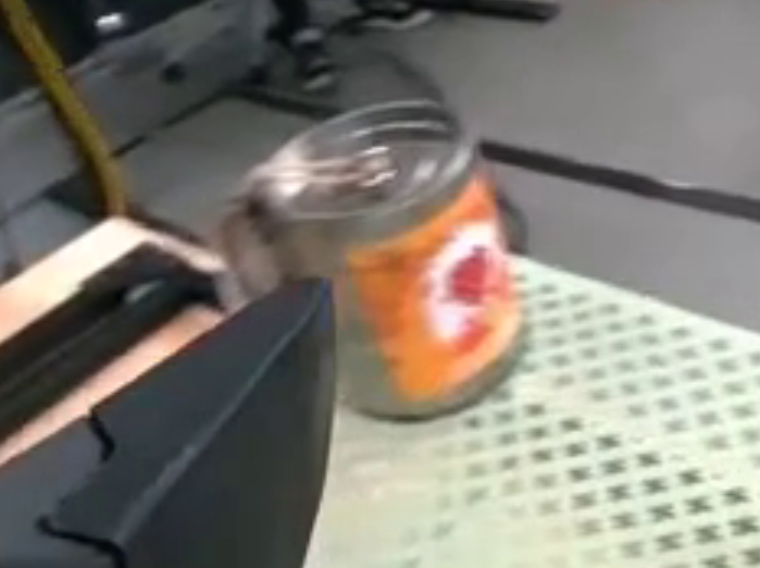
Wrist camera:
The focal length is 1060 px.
the orange label breadth - 6 cm.
range to the orange label - 35 cm.
